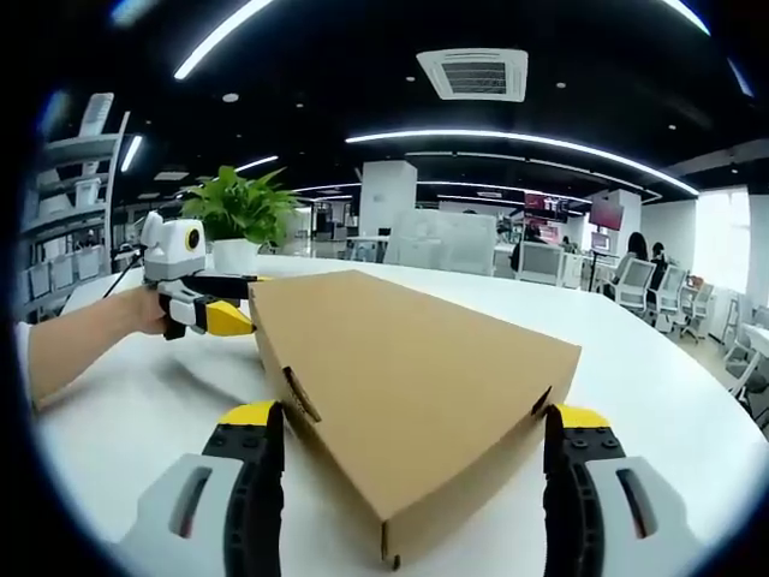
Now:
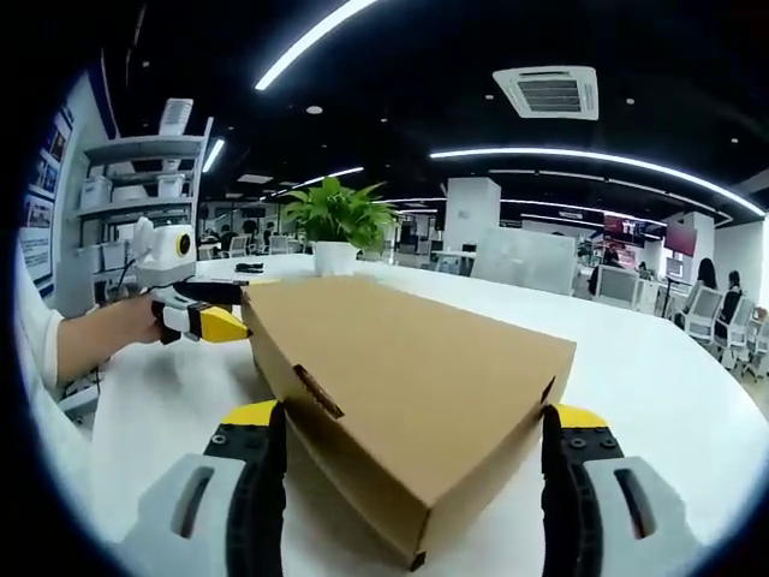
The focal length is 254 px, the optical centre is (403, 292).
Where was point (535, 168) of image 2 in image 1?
[453, 150]
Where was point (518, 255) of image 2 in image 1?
[436, 236]
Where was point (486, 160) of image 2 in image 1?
[403, 143]
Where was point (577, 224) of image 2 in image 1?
[496, 203]
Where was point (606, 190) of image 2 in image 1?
[527, 170]
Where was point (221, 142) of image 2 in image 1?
[138, 138]
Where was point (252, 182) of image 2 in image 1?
[168, 179]
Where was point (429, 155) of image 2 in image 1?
[345, 140]
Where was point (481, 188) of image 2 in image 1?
[396, 171]
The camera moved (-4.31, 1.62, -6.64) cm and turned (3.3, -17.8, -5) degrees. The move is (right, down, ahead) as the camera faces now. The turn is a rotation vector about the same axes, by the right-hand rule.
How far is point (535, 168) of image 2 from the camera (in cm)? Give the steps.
In image 1: (453, 150)
Lens distortion: too large to triangulate
Depth ≈ 395.4 cm
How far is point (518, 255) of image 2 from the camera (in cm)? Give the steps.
In image 1: (436, 236)
Lens distortion: too large to triangulate
Depth ≈ 102.8 cm
